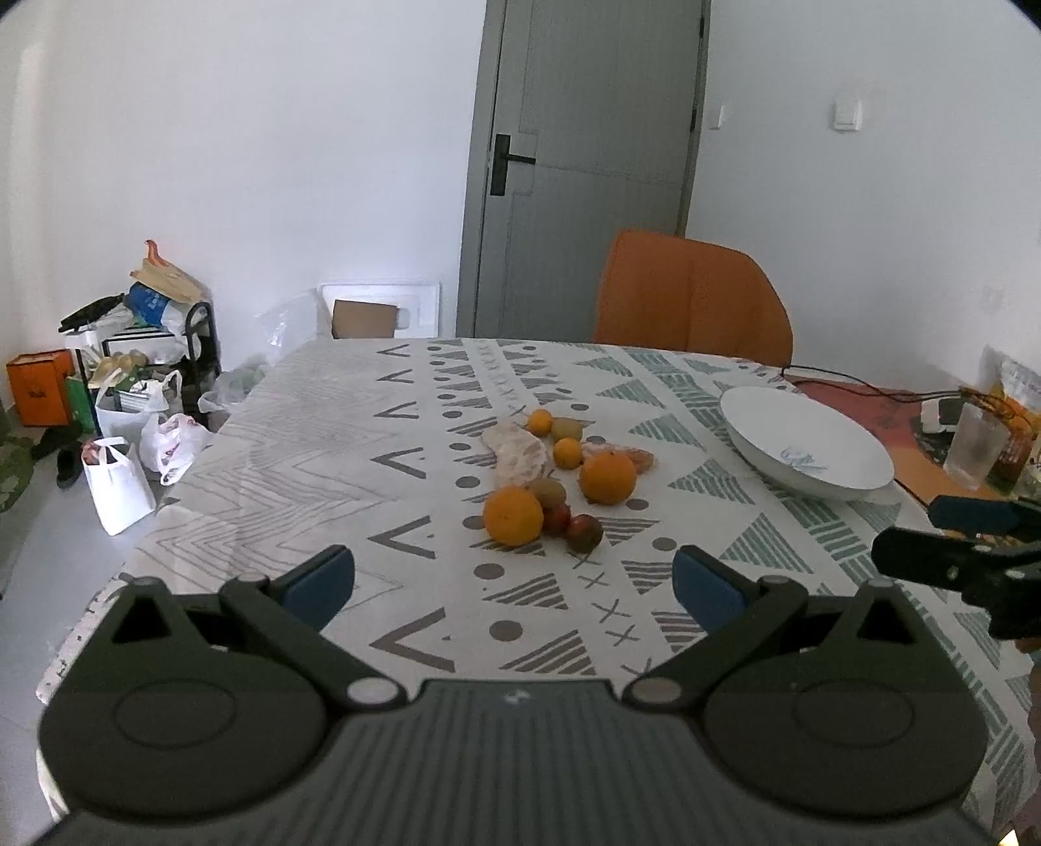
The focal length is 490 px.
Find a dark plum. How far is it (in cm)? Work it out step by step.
Position in the image: (584, 532)
Edges: (574, 552), (592, 516)
Span in pixels = √((592 − 574)² + (552 − 516)²) = 40 px
Actual span ≈ 2.6 cm
Depth = focal length × actual span ÷ span in pixels = 490 × 2.6 ÷ 40 = 31.9 cm
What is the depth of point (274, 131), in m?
1.340
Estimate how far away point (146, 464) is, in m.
1.259
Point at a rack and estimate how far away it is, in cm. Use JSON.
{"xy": [194, 345], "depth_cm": 150.4}
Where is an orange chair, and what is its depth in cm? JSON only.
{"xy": [693, 300], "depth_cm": 94.9}
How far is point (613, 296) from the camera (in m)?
0.845
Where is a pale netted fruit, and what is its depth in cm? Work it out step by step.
Position in the image: (518, 454)
Edges: (495, 458), (544, 443)
Span in pixels = √((544 − 495)² + (458 − 443)²) = 51 px
Actual span ≈ 4.2 cm
Depth = focal length × actual span ÷ span in pixels = 490 × 4.2 ÷ 51 = 40.4 cm
